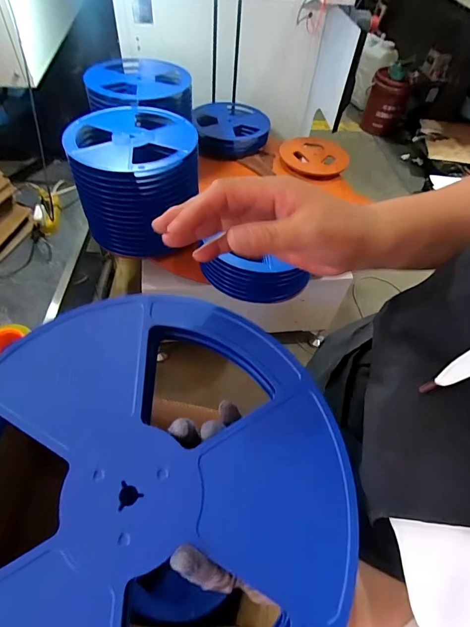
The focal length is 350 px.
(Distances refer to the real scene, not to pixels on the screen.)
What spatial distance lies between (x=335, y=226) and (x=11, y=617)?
1.087ft

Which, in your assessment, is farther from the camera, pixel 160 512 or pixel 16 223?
pixel 16 223

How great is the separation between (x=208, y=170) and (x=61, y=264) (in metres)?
0.67

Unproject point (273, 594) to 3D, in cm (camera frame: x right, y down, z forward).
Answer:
(2.6, 18.7, 23.3)

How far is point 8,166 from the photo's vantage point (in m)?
1.95

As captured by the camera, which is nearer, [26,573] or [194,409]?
[26,573]

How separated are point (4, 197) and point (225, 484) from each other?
46.91 inches

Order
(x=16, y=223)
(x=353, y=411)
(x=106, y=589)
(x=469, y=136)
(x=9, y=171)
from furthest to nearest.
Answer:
(x=469, y=136)
(x=9, y=171)
(x=16, y=223)
(x=353, y=411)
(x=106, y=589)

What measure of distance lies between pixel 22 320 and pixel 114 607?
2.834 feet

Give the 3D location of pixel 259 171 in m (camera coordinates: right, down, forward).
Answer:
(0.095, -0.560, 1.385)

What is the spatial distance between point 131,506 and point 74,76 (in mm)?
2186

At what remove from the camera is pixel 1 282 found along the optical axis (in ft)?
3.30

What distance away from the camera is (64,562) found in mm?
240

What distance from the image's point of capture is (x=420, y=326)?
0.754 feet

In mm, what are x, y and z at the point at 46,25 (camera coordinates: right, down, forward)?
(-759, -1159, 1409)

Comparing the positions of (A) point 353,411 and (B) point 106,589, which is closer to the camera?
(B) point 106,589

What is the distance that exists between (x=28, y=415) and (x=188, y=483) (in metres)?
0.14

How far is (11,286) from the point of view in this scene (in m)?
1.00

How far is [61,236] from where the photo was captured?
1.15 meters

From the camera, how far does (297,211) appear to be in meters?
0.23

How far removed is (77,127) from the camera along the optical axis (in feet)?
2.96

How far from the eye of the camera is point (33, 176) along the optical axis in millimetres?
2014

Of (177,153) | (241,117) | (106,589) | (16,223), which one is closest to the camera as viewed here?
(106,589)
